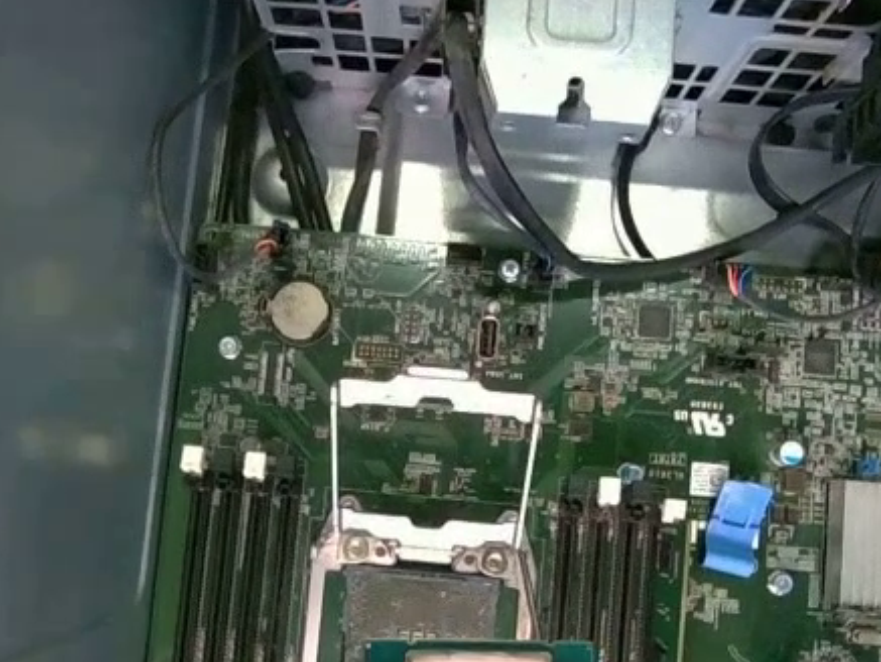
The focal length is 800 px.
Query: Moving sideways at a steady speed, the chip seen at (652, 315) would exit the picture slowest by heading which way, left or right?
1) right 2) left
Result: 2
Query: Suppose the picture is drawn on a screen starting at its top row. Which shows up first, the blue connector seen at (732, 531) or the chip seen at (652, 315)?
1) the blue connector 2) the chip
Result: 2
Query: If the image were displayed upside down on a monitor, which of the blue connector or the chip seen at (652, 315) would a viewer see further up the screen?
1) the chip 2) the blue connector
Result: 2
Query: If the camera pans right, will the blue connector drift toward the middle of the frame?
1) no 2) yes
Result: 2
